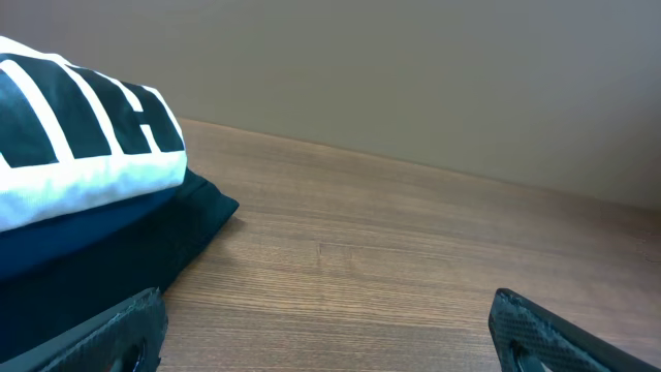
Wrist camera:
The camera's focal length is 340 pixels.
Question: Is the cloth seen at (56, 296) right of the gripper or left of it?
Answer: left

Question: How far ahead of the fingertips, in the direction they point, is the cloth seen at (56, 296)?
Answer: 0.074 m

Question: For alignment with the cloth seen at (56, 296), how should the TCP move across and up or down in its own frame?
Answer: 0.160 m to the left; 0.070 m down

